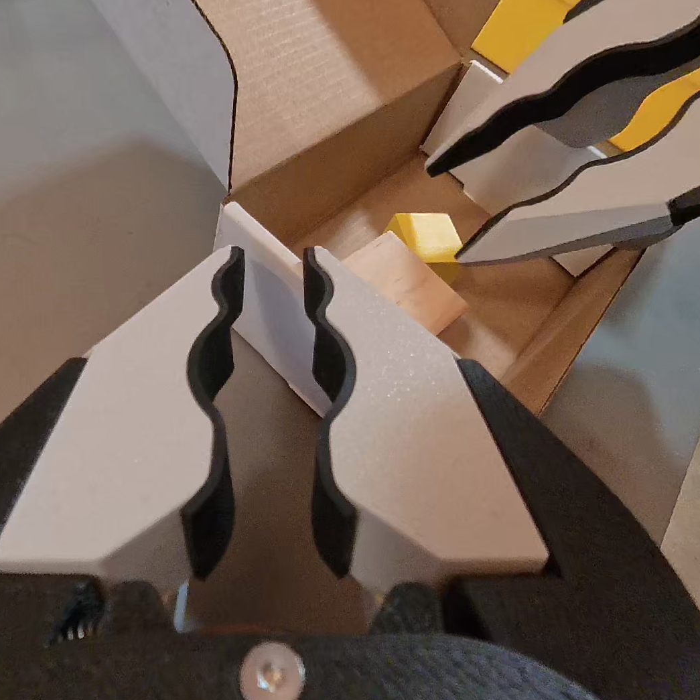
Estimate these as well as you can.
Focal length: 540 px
In this photo, does the spot at (472, 325) lie less than 14cm from the point the shot was taken from? -> no
In this photo, does the spot at (181, 8) lie less than 7cm from the point the shot was taken from? -> no
In this photo, does the spot at (598, 365) lie less than 20cm from the point the shot was taken from? -> no
In this photo, does the spot at (173, 394) lie less than 21cm from the point the shot was taken from? -> yes
In this photo, does the spot at (191, 547) lie less than 3cm from the point the shot was taken from? -> no
